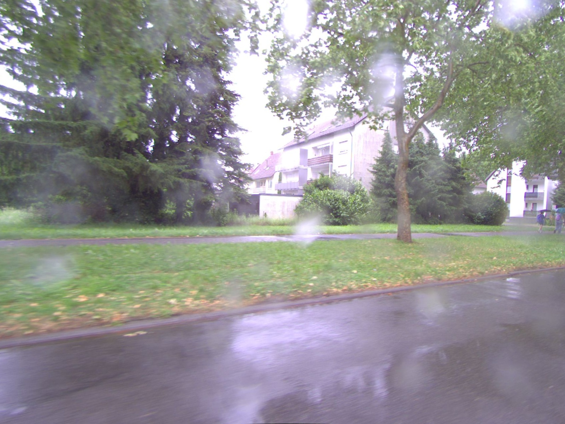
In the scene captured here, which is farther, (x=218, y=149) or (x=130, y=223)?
(x=218, y=149)

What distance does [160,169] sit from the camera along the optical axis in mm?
17659

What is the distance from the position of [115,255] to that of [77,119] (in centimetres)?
1308

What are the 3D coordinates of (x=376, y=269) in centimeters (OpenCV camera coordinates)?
(213, 126, 784)

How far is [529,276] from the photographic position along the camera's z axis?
975cm

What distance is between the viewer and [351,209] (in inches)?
1159

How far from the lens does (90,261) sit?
698 cm

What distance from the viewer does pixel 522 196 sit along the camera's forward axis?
55.9 m

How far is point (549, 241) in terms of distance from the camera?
15186 mm

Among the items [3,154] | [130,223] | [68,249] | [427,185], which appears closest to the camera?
[68,249]

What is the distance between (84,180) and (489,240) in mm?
19582

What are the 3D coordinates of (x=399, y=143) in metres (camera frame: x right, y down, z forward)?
(4.28, -2.40, 12.61)

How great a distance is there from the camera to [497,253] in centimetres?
1084

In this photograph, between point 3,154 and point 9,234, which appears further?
point 3,154

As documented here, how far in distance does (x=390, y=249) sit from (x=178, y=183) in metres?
14.2

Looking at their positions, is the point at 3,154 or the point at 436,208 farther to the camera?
the point at 436,208

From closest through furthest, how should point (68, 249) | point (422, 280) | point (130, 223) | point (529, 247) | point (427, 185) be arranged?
1. point (422, 280)
2. point (68, 249)
3. point (529, 247)
4. point (130, 223)
5. point (427, 185)

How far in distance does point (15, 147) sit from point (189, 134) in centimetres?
1117

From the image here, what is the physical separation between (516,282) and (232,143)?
721 inches

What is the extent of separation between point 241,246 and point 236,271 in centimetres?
261

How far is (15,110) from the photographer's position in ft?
67.9

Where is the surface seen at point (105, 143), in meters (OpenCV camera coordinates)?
(-10.75, -3.98, 21.38)

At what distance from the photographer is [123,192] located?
857 inches
